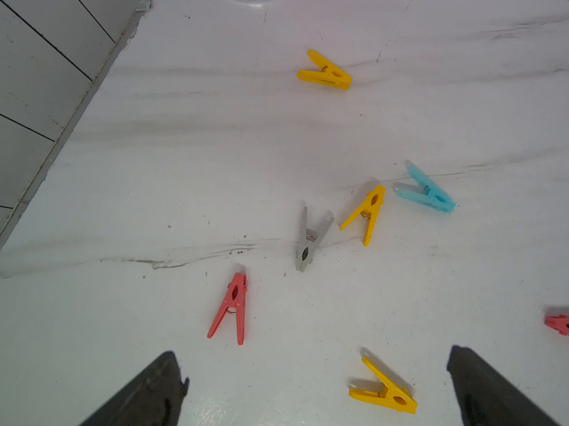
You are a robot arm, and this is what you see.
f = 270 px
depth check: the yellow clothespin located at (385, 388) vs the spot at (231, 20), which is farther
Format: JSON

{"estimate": "spot at (231, 20)"}

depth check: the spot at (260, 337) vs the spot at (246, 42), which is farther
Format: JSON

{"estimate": "spot at (246, 42)"}

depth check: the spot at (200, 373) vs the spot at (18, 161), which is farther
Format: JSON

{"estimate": "spot at (18, 161)"}

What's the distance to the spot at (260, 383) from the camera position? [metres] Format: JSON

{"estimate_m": 0.243}

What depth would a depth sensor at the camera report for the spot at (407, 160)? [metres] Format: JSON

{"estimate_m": 0.269}

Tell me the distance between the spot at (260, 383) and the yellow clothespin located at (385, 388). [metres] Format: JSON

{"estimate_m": 0.107}

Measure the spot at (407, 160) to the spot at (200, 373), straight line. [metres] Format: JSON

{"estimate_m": 0.268}

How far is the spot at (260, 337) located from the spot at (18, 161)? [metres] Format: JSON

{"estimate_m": 0.306}

